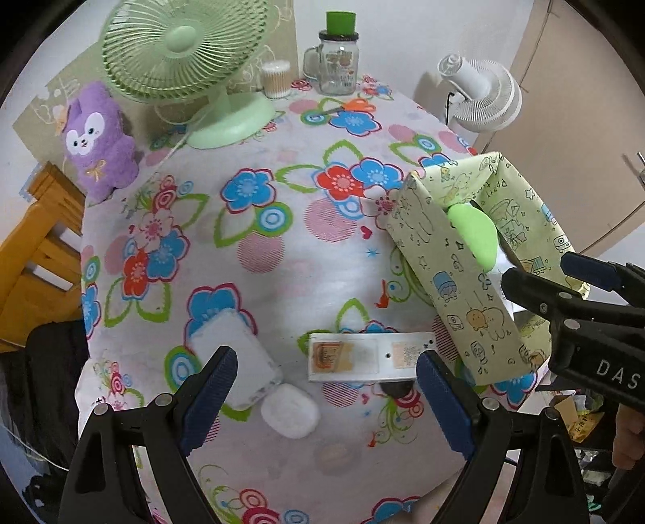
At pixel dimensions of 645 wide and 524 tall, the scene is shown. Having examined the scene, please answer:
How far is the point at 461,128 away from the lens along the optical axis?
902mm

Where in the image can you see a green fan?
[182, 53]

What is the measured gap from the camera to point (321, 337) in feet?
0.73

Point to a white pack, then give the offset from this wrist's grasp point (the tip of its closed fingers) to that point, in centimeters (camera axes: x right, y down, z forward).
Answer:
[242, 359], offset (-7.2, 3.4, 7.3)

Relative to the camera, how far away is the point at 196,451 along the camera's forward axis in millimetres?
193

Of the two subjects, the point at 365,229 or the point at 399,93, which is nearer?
the point at 365,229

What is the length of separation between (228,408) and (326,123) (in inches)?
16.93

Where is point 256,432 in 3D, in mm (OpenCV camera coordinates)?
(-68, 149, 205)

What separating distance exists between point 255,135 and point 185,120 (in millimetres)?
192

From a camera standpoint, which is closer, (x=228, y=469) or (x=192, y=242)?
(x=228, y=469)

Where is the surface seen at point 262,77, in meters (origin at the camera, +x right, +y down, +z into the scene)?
(-0.125, -0.404, 0.357)

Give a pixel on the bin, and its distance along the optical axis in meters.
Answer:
(456,282), 0.189 meters

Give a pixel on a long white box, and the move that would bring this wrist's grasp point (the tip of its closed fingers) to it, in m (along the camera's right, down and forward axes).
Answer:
(369, 357), offset (0.040, 0.033, 0.081)

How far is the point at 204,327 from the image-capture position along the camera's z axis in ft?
0.70

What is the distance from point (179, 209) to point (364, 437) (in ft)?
1.19

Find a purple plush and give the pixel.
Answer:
[101, 141]

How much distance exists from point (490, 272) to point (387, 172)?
0.19 meters

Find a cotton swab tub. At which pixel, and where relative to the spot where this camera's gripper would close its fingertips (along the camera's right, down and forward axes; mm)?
[276, 79], offset (-93, -426, 224)

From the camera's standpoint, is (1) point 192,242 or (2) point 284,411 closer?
(2) point 284,411

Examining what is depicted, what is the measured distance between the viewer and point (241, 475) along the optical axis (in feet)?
0.61

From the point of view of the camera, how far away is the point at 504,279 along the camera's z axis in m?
0.12

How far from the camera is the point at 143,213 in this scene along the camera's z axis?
11.68 inches

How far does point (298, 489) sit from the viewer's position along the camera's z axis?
18.3 cm
